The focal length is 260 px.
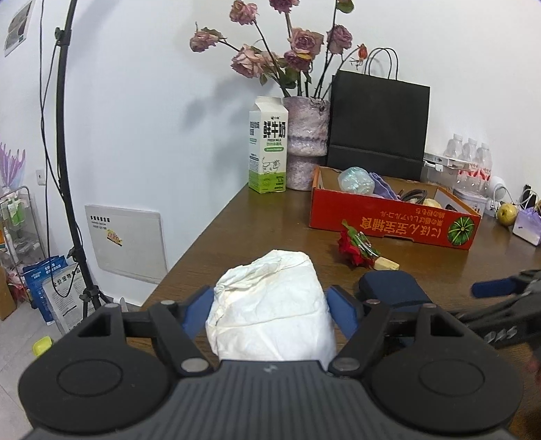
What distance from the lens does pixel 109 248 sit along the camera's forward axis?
978 millimetres

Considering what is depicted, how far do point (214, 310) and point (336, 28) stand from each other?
0.590m

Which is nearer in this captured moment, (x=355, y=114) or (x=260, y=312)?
(x=260, y=312)

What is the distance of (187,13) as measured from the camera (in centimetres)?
60.9

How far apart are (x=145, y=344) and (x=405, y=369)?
203mm

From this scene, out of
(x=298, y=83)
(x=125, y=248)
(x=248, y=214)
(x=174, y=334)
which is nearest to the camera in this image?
(x=174, y=334)

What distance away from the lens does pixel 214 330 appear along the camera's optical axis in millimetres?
119

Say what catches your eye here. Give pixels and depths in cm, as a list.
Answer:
- black paper bag (377, 129): 57.6 cm
- brown table (259, 234): 41.0 cm
- milk carton (268, 151): 58.5 cm

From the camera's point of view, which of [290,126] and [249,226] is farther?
[290,126]

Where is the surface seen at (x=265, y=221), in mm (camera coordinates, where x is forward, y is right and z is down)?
(457, -9, 3)

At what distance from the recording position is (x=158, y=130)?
0.772 meters

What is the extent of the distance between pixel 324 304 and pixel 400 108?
0.598 meters

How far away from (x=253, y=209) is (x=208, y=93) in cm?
44.4

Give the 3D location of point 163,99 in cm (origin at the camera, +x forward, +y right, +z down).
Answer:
(73.0, -34.8, -39.6)

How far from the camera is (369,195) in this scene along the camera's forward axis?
0.420m

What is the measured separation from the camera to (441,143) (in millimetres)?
646

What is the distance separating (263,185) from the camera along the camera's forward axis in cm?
61.1

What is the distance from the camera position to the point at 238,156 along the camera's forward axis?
2.524 ft
